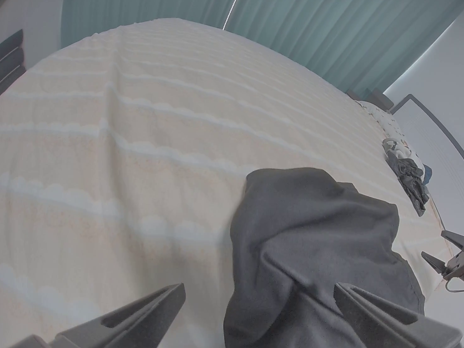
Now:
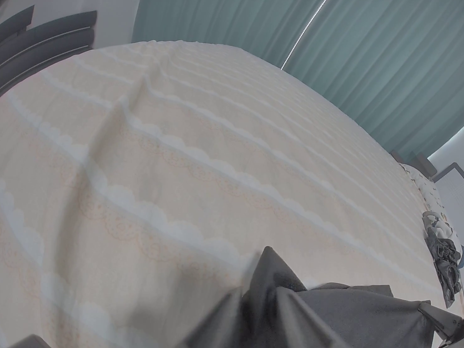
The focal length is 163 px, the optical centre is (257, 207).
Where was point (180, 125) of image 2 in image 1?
[162, 95]
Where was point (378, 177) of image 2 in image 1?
[333, 112]
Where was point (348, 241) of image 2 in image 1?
[312, 156]
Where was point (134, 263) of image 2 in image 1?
[170, 182]
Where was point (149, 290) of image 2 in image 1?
[187, 195]
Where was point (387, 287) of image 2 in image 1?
[351, 184]
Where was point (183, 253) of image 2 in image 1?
[201, 170]
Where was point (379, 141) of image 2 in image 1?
[333, 83]
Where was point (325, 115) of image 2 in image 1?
[275, 65]
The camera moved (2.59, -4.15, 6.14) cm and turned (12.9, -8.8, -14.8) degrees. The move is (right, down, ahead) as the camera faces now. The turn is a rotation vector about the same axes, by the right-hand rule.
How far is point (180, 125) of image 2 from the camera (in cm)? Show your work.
In image 1: (162, 95)
Lens distortion: too large to triangulate
Depth by eye ≈ 16.2 cm
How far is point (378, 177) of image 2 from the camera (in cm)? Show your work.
In image 1: (333, 112)
Lens distortion: too large to triangulate
Depth by eye ≈ 43.3 cm
